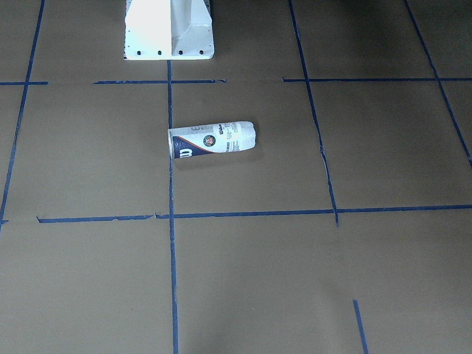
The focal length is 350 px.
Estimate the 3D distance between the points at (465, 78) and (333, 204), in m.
0.629
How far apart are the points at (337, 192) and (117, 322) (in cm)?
60.4
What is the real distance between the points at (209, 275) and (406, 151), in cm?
62.6
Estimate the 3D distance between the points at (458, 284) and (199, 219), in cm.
61.0
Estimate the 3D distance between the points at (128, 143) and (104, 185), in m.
0.131
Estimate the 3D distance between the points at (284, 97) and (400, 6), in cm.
57.9
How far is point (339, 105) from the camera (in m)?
0.986
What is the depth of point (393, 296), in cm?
78.0
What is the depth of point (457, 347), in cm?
74.7
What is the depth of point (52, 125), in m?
0.919
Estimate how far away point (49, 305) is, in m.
0.745
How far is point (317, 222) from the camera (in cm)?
84.3
